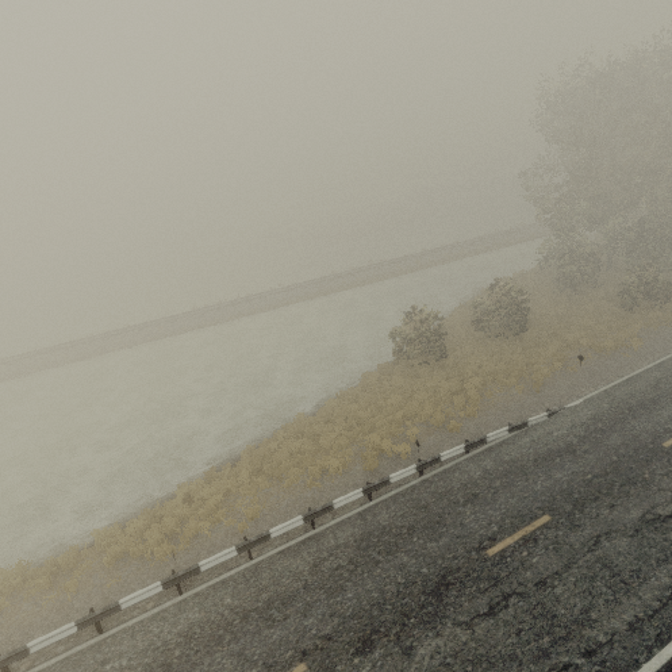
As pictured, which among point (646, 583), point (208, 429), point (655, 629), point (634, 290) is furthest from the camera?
point (634, 290)

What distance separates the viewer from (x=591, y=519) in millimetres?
11874

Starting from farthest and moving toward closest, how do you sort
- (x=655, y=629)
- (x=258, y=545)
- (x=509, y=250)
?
(x=509, y=250)
(x=258, y=545)
(x=655, y=629)

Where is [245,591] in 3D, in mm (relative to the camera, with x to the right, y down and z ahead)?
(-2401, 6825, 12057)

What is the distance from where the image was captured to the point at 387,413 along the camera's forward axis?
1947cm

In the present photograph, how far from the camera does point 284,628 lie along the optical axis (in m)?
10.8

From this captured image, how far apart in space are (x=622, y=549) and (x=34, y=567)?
18.0 metres

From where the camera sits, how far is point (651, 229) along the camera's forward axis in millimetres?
27989

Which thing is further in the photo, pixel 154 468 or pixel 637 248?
pixel 637 248

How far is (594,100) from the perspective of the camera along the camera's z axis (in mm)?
26407

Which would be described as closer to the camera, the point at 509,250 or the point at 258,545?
the point at 258,545

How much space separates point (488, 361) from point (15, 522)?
2195 cm

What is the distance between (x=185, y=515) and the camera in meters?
15.5

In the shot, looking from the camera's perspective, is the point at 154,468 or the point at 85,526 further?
the point at 154,468

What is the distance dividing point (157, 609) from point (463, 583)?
320 inches

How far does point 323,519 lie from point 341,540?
130cm

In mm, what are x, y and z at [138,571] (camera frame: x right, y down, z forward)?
(-5978, 7128, 13770)

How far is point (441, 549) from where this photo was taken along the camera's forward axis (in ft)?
39.2

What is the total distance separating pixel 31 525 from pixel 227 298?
34.8m

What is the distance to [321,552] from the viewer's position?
12.8 meters

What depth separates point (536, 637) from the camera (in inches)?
373
